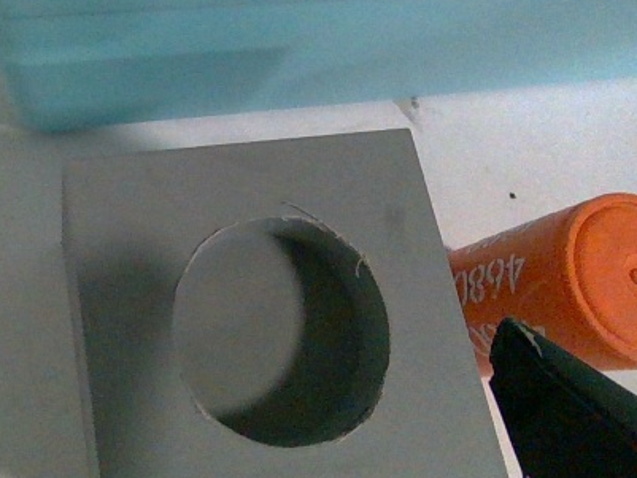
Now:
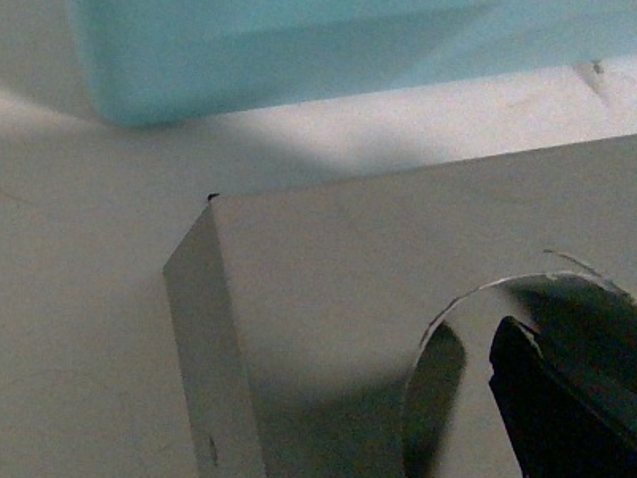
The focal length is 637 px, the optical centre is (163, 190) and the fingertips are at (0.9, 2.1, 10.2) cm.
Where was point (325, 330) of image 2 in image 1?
[129, 243]
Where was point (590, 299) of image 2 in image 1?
[313, 236]
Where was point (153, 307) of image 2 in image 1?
[51, 267]
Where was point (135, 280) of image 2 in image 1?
[38, 247]
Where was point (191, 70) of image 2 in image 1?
[77, 86]
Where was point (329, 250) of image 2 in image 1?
[137, 195]
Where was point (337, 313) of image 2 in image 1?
[138, 234]
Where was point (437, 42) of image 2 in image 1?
[261, 74]
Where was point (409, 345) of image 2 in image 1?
[183, 256]
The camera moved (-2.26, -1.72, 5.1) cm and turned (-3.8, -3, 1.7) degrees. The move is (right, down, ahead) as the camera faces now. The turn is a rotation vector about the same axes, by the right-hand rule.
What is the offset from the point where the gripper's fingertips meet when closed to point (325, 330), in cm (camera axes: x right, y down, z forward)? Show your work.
Same point in image 1: (129, 243)
Lens distortion: small
Without the rotation = (129, 243) rotated by (3.8, 3, -1.7) degrees = (163, 201)
Parallax in x = 163 - 325 = -162 px
Pixels from centre = 163 - 163 = 0 px
Depth = (focal length × move right - pixels from centre × move ahead) / parallax = (637 × (-2.26) - 0 × 5.1) / (-162) = (-1439.62 - 0) / (-162) = -1439.62 / (-162) = 8.9 cm
Right of the camera = (x - centre x) × depth / focal length = (325 - 163) × 8.9 / 637 = 2.3 cm
Down from the camera = (y - centre y) × depth / focal length = (330 - 190) × 8.9 / 637 = 2.0 cm
From the fingertips = (right, down, depth) - fingertips = (2.3, 2.0, 8.9) - (0.9, 2.1, 10.2) = (1.4, -0.1, -1.3) cm
Is that point where the fingertips would close? yes
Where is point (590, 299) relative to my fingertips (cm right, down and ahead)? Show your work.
Same point in image 1: (313, 236)
Lens distortion: small
Without the rotation = (313, 236) rotated by (3.8, 3, -1.7) degrees = (349, 189)
Parallax in x = 349 - 590 = -241 px
Pixels from centre = 349 - 163 = 186 px
Depth = (focal length × move right - pixels from centre × move ahead) / parallax = (637 × (-2.26) - 186 × 5.1) / (-241) = (-1439.62 - 948.6) / (-241) = -2388.22 / (-241) = 9.9 cm
Right of the camera = (x - centre x) × depth / focal length = (590 - 163) × 9.9 / 637 = 6.6 cm
Down from the camera = (y - centre y) × depth / focal length = (299 - 190) × 9.9 / 637 = 1.7 cm
From the fingertips = (right, down, depth) - fingertips = (6.6, 1.7, 9.9) - (0.9, 2.1, 10.2) = (5.7, -0.4, -0.3) cm
Is that point where the fingertips would close? no
